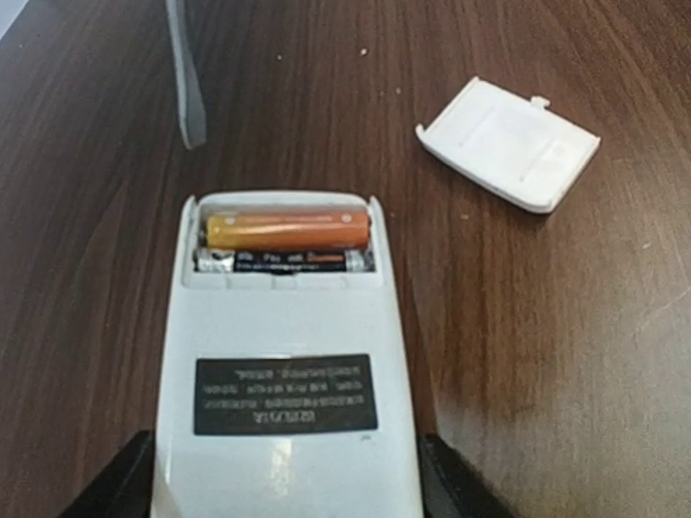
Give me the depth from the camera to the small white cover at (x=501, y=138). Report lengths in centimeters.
13.0 centimeters

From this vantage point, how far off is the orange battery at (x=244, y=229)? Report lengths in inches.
4.7 inches

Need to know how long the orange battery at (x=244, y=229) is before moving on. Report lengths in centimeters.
4.1 centimeters

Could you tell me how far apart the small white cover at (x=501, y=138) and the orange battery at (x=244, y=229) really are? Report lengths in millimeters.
81 millimeters

